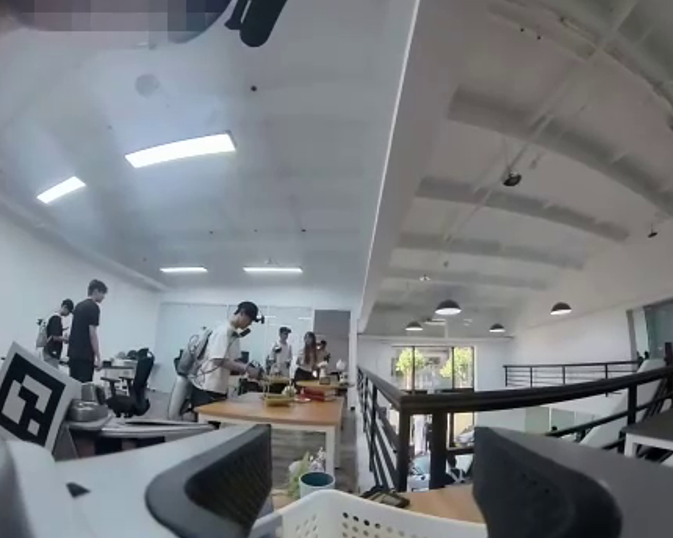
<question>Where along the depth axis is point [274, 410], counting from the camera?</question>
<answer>~4.9 ft.</answer>
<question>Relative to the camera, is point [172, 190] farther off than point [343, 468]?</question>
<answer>Yes.</answer>
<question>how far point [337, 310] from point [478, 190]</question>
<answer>~12.7 ft.</answer>
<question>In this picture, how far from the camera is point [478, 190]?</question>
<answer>~10.5 ft.</answer>
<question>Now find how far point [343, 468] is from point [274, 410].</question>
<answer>~3.9 ft.</answer>
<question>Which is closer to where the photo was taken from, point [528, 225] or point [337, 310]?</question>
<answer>Point [528, 225].</answer>
